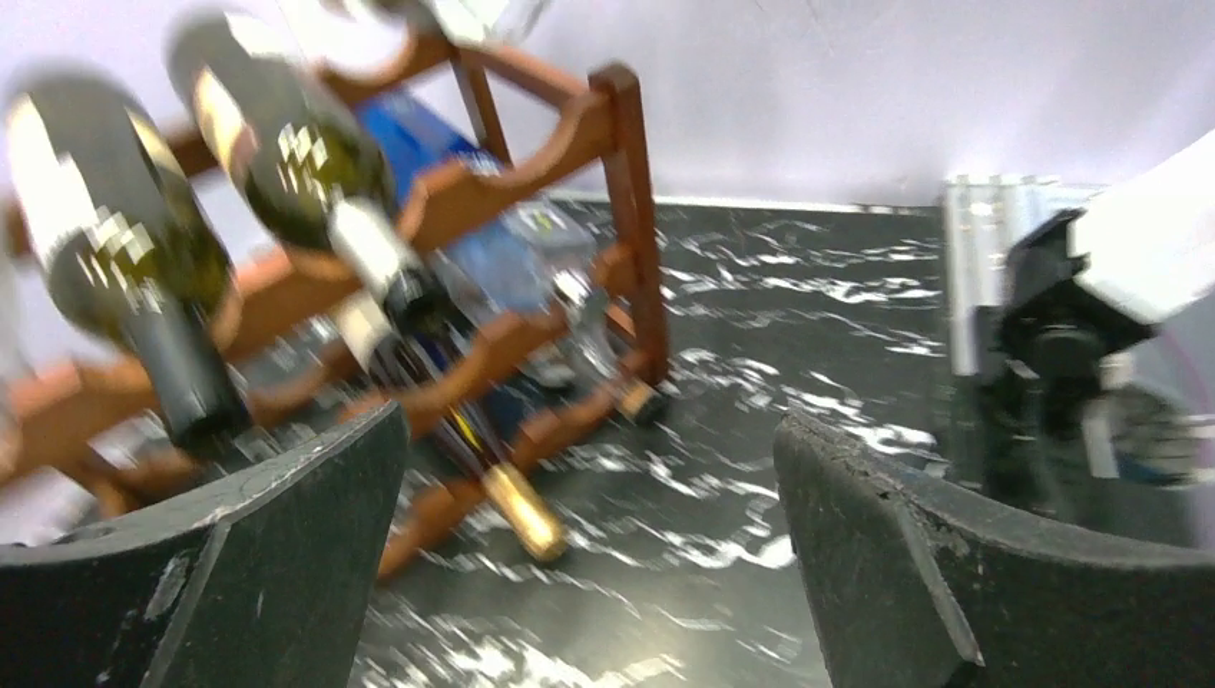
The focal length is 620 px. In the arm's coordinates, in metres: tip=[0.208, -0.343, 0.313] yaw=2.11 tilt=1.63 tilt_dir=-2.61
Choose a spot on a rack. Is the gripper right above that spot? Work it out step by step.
Rack: pixel (78, 397)
Going straight down, the gripper lands: below the picture
Error right in the picture ≈ -0.222 m
Error up in the picture ≈ 0.069 m
Picture right, in the arm's axes = (cos(yaw), sin(yaw)) = (cos(2.11), sin(2.11)) = (-0.513, 0.858)
Picture up, in the arm's axes = (-sin(yaw), cos(yaw)) = (-0.858, -0.513)
Move = error right · picture right + error up · picture up = -0.222 · (-0.513, 0.858) + 0.069 · (-0.858, -0.513) = (0.055, -0.226) m
Goal = tip + move = (0.208, -0.343) + (0.055, -0.226) = (0.263, -0.569) m
Length of the move = √(0.055² + (-0.226)²) = 0.233 m
Lined up (within 0.02 m)? 0.233 ≥ 0.02, so no
